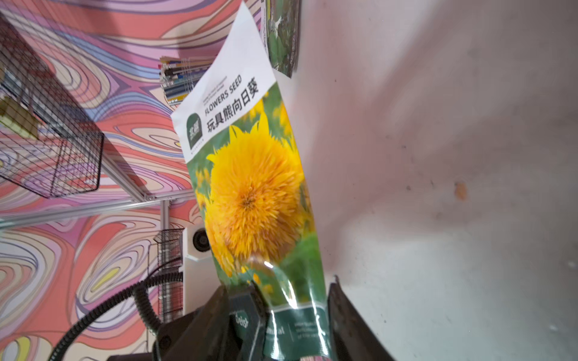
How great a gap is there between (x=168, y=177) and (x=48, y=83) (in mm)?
431

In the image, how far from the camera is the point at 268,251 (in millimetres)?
115

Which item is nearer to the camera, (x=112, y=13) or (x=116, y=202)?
(x=112, y=13)

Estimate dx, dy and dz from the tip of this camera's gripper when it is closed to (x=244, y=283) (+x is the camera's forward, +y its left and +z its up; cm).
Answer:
(4.0, 2.4, -1.3)

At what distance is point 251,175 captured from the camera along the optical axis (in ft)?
0.386

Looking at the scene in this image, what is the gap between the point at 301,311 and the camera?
10.9 centimetres

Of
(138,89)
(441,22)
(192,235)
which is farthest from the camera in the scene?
(138,89)

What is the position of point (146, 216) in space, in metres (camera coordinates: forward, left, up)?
(0.860, 0.566, -0.142)

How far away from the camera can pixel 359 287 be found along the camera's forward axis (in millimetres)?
179

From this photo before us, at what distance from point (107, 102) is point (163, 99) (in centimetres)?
12.4

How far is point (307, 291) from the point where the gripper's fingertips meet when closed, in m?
0.017

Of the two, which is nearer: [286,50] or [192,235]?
[192,235]

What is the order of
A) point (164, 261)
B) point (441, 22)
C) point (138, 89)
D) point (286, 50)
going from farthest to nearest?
point (164, 261) > point (138, 89) > point (286, 50) > point (441, 22)

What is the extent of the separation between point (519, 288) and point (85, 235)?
44.14 inches

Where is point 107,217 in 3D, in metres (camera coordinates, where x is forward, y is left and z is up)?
(0.831, 0.707, -0.142)

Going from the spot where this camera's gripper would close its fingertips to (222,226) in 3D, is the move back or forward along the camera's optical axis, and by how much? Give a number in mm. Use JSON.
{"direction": "forward", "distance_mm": 42}

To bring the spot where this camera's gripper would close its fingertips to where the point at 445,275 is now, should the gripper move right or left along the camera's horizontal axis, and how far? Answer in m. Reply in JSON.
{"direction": "right", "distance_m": 0.084}

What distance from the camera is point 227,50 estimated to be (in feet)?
0.426

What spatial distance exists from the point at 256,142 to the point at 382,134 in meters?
0.082

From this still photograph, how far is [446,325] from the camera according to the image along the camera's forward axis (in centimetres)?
10.6

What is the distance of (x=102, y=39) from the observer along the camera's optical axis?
38.3 cm

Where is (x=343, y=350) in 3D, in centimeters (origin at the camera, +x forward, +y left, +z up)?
(7.7, -2.4, -6.0)

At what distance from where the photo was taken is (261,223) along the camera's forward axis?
0.379 ft

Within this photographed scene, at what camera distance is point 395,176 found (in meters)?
0.126

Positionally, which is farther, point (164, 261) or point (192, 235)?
point (164, 261)

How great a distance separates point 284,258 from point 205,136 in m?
0.093

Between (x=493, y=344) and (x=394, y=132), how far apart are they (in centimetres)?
10.2
